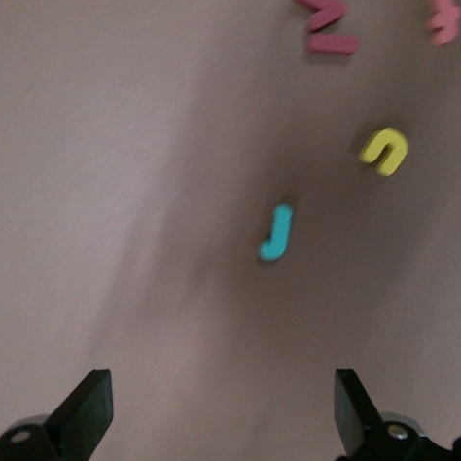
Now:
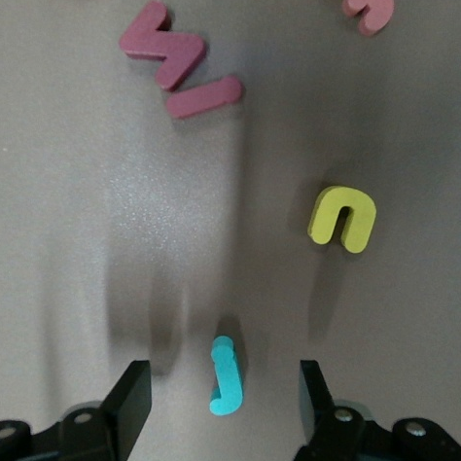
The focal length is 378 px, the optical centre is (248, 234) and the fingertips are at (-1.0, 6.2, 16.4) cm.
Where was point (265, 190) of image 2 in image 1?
[343, 118]
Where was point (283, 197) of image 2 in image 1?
[352, 127]
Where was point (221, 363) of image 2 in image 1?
[278, 221]
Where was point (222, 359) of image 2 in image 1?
[280, 219]
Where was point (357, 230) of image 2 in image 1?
[391, 161]
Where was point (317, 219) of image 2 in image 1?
[369, 147]
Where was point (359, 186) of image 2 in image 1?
[402, 132]
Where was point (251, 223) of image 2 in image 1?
[325, 137]
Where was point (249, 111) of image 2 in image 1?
[353, 65]
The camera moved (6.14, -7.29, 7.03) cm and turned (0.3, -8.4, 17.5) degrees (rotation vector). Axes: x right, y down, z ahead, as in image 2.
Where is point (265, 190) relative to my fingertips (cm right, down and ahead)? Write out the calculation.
Match in image 1: (343, 118)
Lens distortion: small
Corrected for the turn = (343, 118) rotated by (-0.3, 8.4, -17.5) degrees = (362, 83)
Parallax in y = 83 - 190 = -107 px
Pixels from centre = 83 - 234 = -151 px
Depth = (focal length × move down - pixels from centre × move ahead) / parallax = (378 × (-7.29) - (-151) × 7.03) / (-107) = (-2755.62 - (-1061.53)) / (-107) = -1694.09 / (-107) = 15.8 cm
Right of the camera = (x - centre x) × depth / focal length = (265 - 248) × 15.8 / 378 = 0.7 cm
Down from the camera = (y - centre y) × depth / focal length = (190 - 234) × 15.8 / 378 = -1.8 cm
From the fingertips = (right, down, depth) - fingertips = (0.7, -1.8, 15.8) - (-1.0, 6.2, 16.4) = (1.7, -8.0, -0.6) cm
Is that point where the fingertips would close? no
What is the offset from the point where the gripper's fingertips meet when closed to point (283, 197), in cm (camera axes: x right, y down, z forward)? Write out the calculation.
Match in image 1: (352, 127)
Lens distortion: small
Corrected for the turn = (352, 127) rotated by (-0.3, 8.4, -17.5) degrees = (374, 88)
Parallax in y = 88 - 197 = -109 px
Pixels from centre = 88 - 234 = -146 px
Depth = (focal length × move down - pixels from centre × move ahead) / parallax = (378 × (-7.29) - (-146) × 7.03) / (-109) = (-2755.62 - (-1026.38)) / (-109) = -1729.24 / (-109) = 15.9 cm
Right of the camera = (x - centre x) × depth / focal length = (283 - 248) × 15.9 / 378 = 1.5 cm
Down from the camera = (y - centre y) × depth / focal length = (197 - 234) × 15.9 / 378 = -1.6 cm
From the fingertips = (right, down, depth) - fingertips = (1.5, -1.6, 15.9) - (-1.0, 6.2, 16.4) = (2.5, -7.8, -0.5) cm
Is that point where the fingertips would close? no
